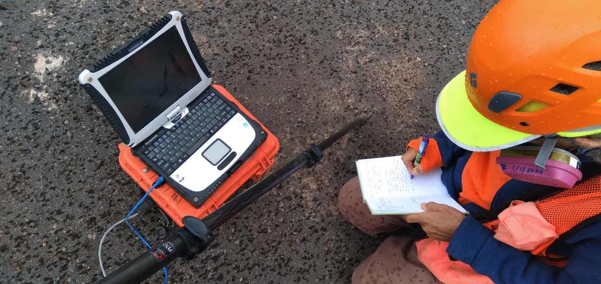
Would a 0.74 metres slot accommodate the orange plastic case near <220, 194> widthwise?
Yes.

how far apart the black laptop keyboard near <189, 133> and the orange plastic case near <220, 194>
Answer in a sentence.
The actual distance between the black laptop keyboard near <189, 133> and the orange plastic case near <220, 194> is close to 0.170 metres.

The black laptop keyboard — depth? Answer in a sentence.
Relative to the camera, the black laptop keyboard sits at a depth of 0.916 metres.

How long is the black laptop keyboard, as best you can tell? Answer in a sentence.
Physically, the black laptop keyboard is about 0.232 metres in length.

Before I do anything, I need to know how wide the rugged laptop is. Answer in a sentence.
The physical width of the rugged laptop comes out to 0.250 metres.

